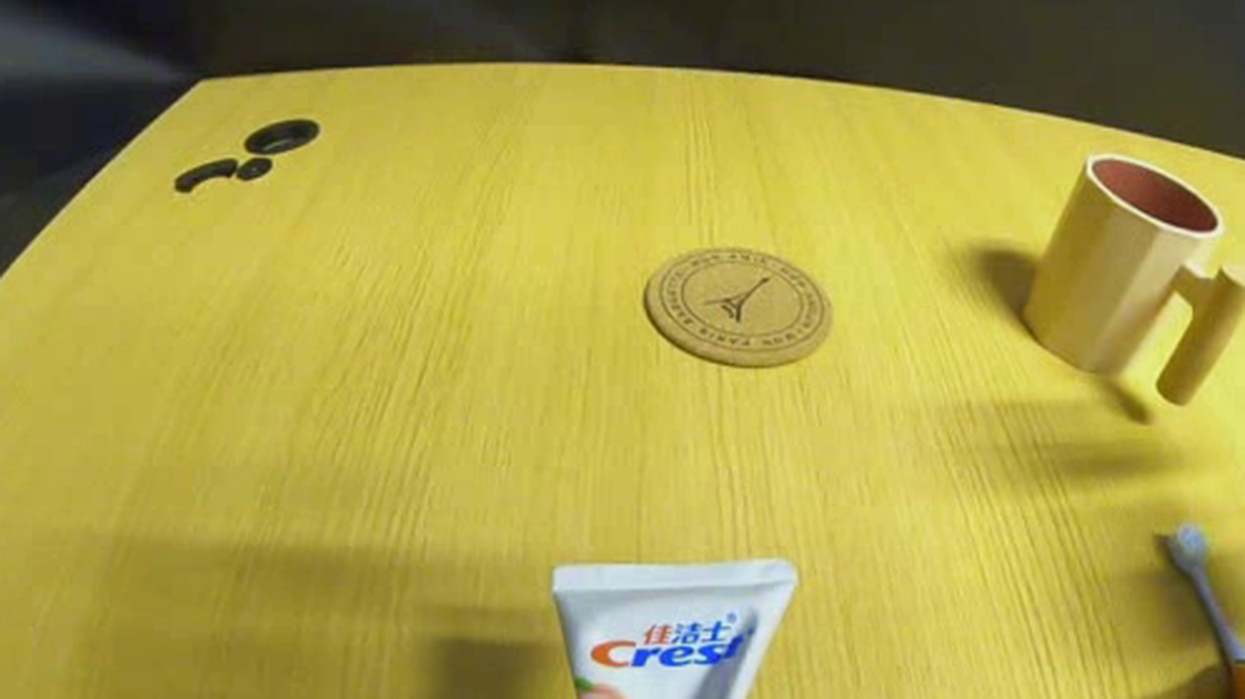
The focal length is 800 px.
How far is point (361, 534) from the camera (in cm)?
27.5
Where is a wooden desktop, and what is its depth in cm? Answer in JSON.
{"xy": [274, 507], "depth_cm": 27.7}
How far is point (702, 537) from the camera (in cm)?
29.2
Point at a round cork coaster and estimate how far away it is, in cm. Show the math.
Pixel: (740, 309)
Edge pixels: (642, 308), (830, 308)
Size in the image = 830 - 642 = 188 px
True size: about 9.5 cm
Depth = focal length * true size / size in the image = 800 * 9.5 / 188 = 40.4 cm
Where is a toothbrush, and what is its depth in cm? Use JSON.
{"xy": [1226, 632], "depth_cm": 27.4}
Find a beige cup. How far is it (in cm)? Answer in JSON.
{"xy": [1121, 269], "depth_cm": 33.8}
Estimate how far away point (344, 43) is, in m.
0.52
